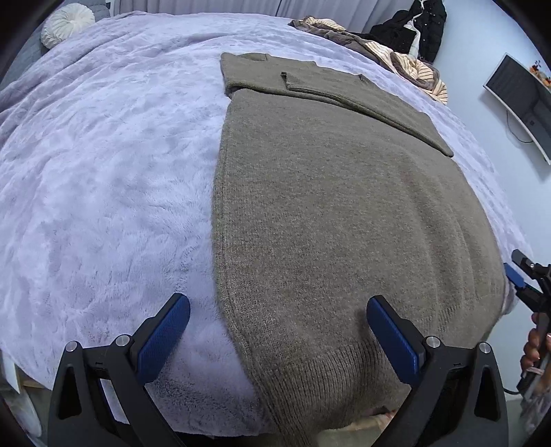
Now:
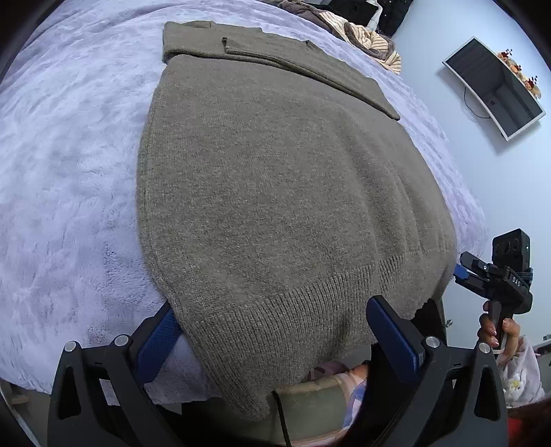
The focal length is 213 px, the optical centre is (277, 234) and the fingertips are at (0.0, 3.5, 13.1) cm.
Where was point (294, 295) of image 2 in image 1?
[363, 347]
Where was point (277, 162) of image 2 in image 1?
[350, 212]
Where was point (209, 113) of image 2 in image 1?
[282, 157]
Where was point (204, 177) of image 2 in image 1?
[283, 227]
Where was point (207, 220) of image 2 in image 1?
[286, 271]
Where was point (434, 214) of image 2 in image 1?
[489, 258]
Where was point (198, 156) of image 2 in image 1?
[276, 203]
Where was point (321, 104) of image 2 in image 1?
[385, 147]
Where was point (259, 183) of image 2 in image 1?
[335, 235]
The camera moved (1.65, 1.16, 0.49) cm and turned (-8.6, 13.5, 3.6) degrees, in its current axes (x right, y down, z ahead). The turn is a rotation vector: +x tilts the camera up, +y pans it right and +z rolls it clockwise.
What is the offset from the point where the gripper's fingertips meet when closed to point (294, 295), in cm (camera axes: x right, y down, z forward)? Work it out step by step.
Same point in image 1: (363, 347)
Lens distortion: too large to triangulate
Depth ≈ 11.4 cm
Right of the camera ≈ 1.0 cm
Down from the camera ≈ 3.4 cm
Offset = (right, down, depth) - fingertips = (1.0, 3.4, 11.4) - (0.0, 3.5, 13.1) = (1.0, -0.1, -1.7) cm
Is that point where the fingertips would close? yes
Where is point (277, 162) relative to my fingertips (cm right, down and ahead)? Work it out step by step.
Same point in image 1: (350, 212)
Lens distortion: too large to triangulate
Depth ≈ 14.6 cm
Right of the camera ≈ 0.0 cm
Down from the camera ≈ -5.2 cm
Offset = (right, down, depth) - fingertips = (0.0, -5.2, 14.6) - (0.0, 3.5, 13.1) = (0.0, -8.7, 1.5) cm
Is that point where the fingertips would close? no
